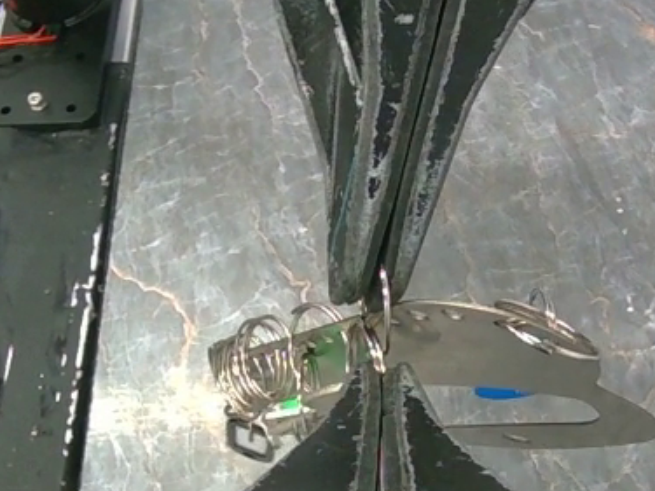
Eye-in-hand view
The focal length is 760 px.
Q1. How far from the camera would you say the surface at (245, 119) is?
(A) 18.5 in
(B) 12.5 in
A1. (A)

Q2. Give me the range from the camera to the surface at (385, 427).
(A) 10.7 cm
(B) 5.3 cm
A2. (A)

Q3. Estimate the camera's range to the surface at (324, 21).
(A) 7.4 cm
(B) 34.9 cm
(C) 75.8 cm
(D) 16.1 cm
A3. (D)

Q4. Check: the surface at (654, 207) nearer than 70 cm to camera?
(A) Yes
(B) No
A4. (A)

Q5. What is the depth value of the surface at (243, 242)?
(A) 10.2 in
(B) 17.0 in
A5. (B)

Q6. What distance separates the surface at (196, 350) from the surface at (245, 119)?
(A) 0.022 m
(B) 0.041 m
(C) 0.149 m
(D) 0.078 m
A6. (C)

